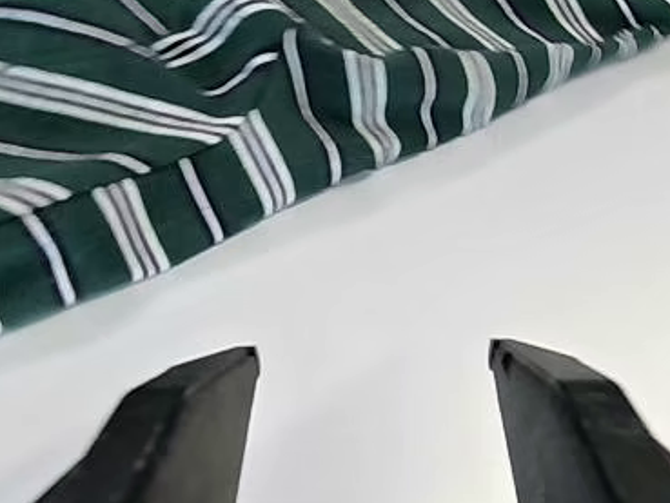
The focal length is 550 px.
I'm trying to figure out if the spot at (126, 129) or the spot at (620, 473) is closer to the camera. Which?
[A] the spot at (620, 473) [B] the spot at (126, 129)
A
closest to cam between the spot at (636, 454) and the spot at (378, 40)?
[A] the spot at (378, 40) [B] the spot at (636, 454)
B
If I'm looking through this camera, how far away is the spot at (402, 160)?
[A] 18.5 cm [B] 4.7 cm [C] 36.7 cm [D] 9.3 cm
A
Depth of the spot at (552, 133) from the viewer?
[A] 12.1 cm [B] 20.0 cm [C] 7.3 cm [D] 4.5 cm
B
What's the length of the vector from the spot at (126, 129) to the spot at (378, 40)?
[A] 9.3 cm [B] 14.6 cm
A
